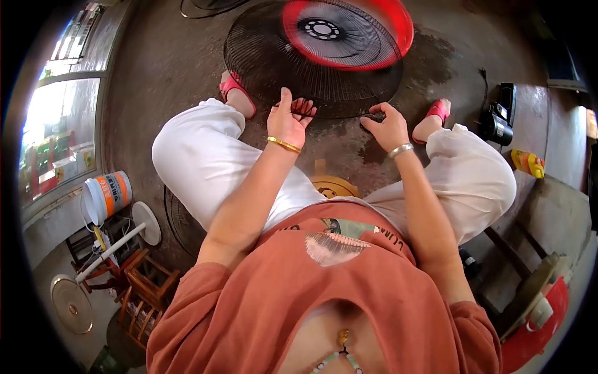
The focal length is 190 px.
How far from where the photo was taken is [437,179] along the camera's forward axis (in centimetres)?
36.6

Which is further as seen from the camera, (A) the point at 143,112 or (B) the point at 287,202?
(A) the point at 143,112

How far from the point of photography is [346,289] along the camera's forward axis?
0.601 feet

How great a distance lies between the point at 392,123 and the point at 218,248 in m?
0.392

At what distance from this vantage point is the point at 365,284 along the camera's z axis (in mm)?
188

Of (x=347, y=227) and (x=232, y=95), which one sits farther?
(x=232, y=95)

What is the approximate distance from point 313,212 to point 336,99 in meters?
0.472

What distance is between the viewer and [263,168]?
312 millimetres

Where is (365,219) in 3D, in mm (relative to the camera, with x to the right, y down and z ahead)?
(92, 51, 315)

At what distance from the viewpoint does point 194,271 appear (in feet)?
0.759

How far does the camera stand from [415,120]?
2.069 ft

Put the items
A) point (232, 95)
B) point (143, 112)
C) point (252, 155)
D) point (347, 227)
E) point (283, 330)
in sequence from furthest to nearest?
point (143, 112) → point (232, 95) → point (252, 155) → point (347, 227) → point (283, 330)

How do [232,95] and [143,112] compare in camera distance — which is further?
[143,112]

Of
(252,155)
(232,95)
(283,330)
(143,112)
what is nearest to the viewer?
(283,330)

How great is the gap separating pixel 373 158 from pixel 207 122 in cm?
60.2

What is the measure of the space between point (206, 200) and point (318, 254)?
225 mm

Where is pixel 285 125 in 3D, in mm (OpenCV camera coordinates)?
(-46, -111, 315)

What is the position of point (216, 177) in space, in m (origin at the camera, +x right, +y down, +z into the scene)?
(-0.170, -0.022, 0.312)

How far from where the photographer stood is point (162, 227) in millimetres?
918

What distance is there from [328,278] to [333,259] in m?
0.035

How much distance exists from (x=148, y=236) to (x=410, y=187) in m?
1.458

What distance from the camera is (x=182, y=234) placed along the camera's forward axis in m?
0.896

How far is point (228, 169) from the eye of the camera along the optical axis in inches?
13.22
